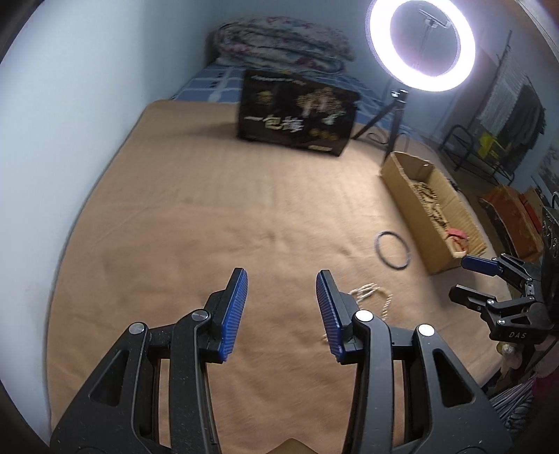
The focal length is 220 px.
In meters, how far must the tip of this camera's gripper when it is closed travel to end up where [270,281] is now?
0.12

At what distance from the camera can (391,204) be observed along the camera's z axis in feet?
1.25

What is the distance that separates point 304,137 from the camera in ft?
1.36

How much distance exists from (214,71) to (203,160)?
765 mm

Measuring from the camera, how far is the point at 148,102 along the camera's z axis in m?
0.43

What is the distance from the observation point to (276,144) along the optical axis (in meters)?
0.43

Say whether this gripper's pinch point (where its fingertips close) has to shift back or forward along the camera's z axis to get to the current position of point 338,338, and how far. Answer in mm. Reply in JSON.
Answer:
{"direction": "back", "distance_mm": 62}

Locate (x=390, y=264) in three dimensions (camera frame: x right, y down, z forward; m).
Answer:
(0.166, 0.065, 0.291)

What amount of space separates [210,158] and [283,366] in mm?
341

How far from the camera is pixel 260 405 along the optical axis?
158mm

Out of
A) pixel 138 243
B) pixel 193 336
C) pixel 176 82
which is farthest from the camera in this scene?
pixel 176 82

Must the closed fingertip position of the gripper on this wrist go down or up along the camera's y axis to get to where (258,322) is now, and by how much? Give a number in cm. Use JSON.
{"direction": "down", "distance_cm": 7.6}

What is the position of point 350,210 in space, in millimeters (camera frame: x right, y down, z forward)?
(118, -18, 349)

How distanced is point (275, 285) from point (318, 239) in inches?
3.73

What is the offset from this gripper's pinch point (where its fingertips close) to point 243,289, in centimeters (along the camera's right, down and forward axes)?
(-2.1, 0.4, -1.5)

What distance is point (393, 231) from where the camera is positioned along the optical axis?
1.109 feet

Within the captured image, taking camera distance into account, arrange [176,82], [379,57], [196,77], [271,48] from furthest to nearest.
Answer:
[271,48] → [196,77] → [176,82] → [379,57]

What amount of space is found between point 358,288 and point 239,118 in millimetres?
362

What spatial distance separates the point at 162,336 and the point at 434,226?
0.36m

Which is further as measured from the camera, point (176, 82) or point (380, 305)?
point (176, 82)

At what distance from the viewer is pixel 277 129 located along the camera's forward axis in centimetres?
40.3

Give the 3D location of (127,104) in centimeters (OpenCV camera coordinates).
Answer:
(-33.9, -25.7, 33.5)

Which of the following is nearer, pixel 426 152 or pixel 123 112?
pixel 123 112

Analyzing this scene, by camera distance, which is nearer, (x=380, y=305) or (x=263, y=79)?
(x=380, y=305)

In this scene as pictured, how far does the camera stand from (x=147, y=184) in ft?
0.97

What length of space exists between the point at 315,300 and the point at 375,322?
0.18 metres

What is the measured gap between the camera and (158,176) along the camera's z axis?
311mm
